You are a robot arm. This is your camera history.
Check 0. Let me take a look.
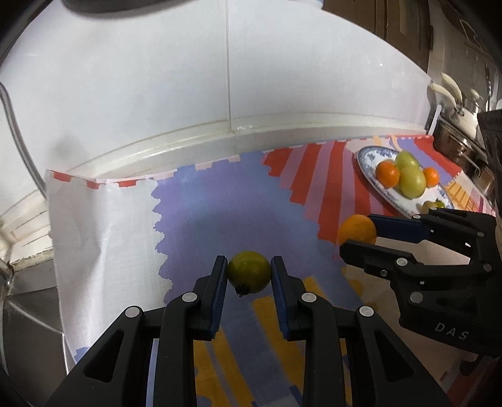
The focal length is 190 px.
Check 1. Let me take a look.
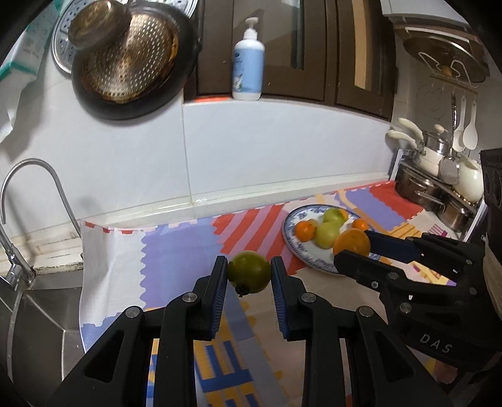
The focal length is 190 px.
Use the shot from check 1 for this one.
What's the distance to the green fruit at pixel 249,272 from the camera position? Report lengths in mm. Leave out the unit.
110
